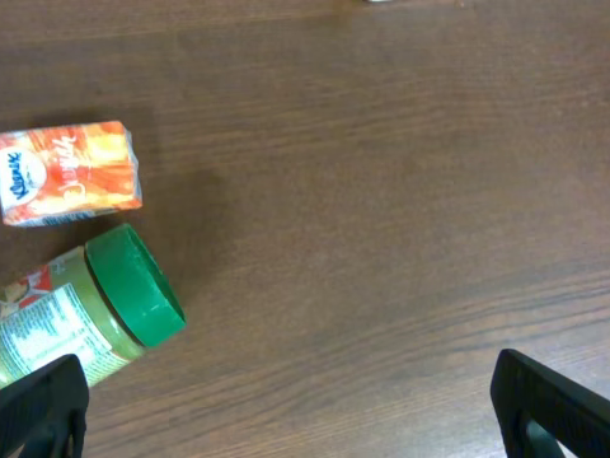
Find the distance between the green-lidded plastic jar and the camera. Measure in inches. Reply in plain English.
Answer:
From the viewpoint of this photo, the green-lidded plastic jar is 7.5 inches away.
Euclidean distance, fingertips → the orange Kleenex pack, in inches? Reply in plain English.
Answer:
Distance from the claw tips to the orange Kleenex pack is estimated at 8.1 inches.
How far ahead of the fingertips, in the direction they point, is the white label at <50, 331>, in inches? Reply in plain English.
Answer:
Only counting the approach direction, the white label at <50, 331> is forward of the fingertip plane by 2.9 inches.
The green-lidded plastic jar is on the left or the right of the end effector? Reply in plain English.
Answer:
To line up with the green-lidded plastic jar, the gripper must shift left.
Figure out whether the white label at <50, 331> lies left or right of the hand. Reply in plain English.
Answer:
In this image, the white label at <50, 331> sits on the gripper's left.
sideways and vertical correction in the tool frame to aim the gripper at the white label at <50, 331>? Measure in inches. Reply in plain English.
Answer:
The in-plane displacement from the gripper axis to the white label at <50, 331> amounts to 4.3 inches to the left and 2.0 inches down.
